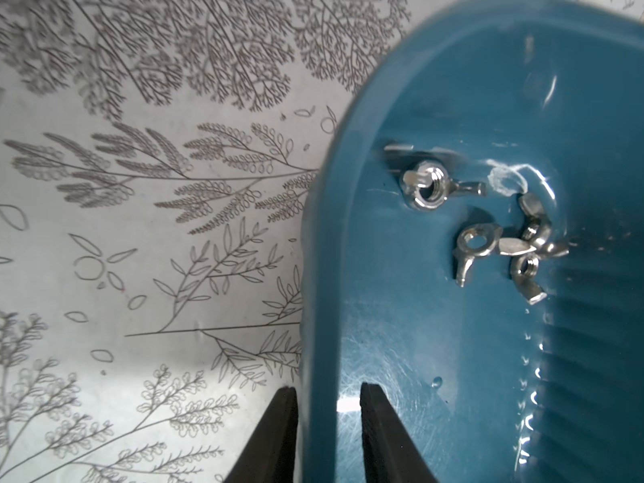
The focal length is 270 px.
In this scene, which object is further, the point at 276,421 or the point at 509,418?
the point at 509,418

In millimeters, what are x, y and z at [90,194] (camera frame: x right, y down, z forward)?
(-75, -14, 89)

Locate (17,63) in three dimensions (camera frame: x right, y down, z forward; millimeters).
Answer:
(-89, -49, 80)

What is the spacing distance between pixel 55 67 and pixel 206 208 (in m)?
0.06

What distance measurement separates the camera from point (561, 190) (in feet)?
0.41

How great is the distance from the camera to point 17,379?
8.9 cm

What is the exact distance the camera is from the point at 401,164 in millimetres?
115

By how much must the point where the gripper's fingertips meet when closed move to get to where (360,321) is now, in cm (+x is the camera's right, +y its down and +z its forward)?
(1.5, -1.9, 2.1)

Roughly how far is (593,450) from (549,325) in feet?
0.18

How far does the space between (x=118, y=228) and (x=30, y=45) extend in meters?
0.05

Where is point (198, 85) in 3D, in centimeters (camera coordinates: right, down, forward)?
(-4.3, -5.0, 9.4)

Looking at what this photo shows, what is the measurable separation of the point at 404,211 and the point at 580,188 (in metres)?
0.08

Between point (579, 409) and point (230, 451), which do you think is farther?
point (579, 409)

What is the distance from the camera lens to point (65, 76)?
0.08 metres

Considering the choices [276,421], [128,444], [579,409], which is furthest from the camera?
[579,409]

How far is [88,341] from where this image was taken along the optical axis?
9.3 cm

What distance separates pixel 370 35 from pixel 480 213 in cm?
8.7

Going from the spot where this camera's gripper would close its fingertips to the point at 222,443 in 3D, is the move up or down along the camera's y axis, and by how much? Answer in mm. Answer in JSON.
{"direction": "down", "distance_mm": 26}

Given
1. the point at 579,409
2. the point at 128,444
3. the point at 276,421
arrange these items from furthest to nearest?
the point at 579,409, the point at 128,444, the point at 276,421

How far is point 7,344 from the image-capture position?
8.7 centimetres

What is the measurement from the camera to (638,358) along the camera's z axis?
117 millimetres

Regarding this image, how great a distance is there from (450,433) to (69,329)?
0.551 feet

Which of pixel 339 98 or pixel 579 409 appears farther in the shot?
pixel 579 409

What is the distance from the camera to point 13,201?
0.08m

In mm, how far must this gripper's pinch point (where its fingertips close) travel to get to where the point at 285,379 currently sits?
27

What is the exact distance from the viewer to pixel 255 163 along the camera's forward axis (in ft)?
0.34

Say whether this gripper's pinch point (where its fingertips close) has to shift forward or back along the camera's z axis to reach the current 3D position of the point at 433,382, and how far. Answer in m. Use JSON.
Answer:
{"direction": "forward", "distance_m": 0.035}
